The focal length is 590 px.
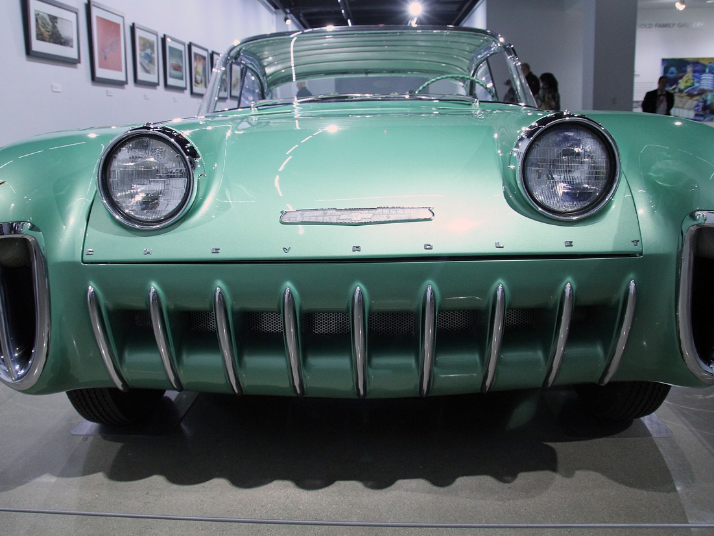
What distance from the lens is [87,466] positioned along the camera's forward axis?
1.53m

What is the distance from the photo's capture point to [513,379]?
4.28 feet

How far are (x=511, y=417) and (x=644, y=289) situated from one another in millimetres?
665

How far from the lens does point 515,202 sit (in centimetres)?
124

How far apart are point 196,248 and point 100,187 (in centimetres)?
25

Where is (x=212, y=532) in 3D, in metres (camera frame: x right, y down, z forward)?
(-0.31, 0.56, 1.26)

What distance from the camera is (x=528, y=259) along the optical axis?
1.18 meters

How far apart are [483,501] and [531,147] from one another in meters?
0.79

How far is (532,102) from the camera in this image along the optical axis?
2.30m

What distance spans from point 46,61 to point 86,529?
14.3 ft

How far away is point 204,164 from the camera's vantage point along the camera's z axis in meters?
1.31

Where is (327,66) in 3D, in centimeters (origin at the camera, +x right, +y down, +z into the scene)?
(-13, -90, 265)

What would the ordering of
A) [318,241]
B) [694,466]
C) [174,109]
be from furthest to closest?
[174,109] > [694,466] > [318,241]

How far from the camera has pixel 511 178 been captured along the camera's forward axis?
4.13 ft

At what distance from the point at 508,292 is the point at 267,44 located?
1829mm

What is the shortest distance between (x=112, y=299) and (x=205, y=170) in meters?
0.34

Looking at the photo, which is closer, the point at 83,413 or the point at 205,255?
the point at 205,255

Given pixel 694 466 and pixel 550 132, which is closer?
pixel 550 132

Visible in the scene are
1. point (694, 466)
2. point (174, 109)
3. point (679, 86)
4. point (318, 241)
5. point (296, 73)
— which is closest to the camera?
point (318, 241)

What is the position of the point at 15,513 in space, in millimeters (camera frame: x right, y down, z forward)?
(-771, 554, 1336)

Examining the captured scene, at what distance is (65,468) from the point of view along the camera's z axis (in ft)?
5.01

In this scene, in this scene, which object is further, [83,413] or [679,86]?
[679,86]

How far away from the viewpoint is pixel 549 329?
1.26m
